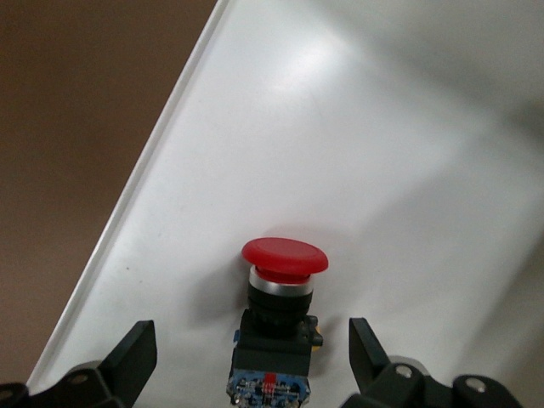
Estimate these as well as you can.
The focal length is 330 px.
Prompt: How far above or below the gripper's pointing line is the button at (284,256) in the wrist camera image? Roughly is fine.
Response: Moving 4 cm up aligns it.

